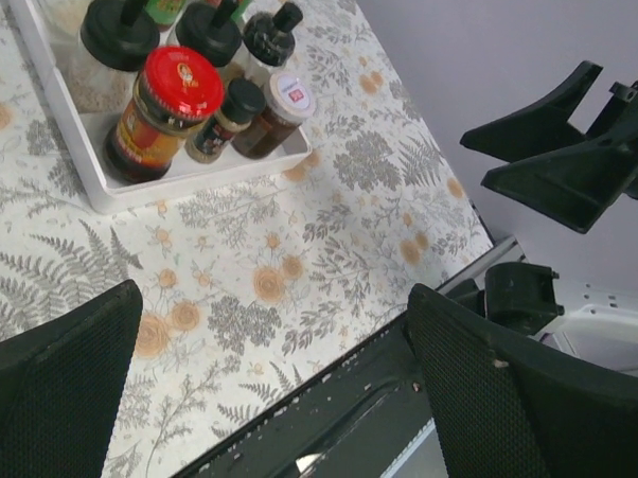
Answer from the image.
**Question:** Measured only along the gripper's pointing direction, how far away from the fingertips is the black-lidded jar at 244,101? Use a full sentence.
**Answer:** Looking down the gripper's axis, the fingertips are behind the black-lidded jar at 244,101 by 28.7 cm.

**Question:** The black-lidded jar at 244,101, left or right of the fingertips, and how much? Use a full sentence.
**Answer:** The horizontal offset in the image from the tool tip to the black-lidded jar at 244,101 is 3.4 cm left.

**Question:** how far forward along the gripper's axis is the white tray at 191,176 relative to the finger tips
Use a full sentence.
**Answer:** The gripper's remaining advance to be level with the white tray is 24.5 cm.

**Question:** Follow the gripper's pointing line: does it get within 5 cm of the red-lidded jar at 178,88?
**Answer:** no

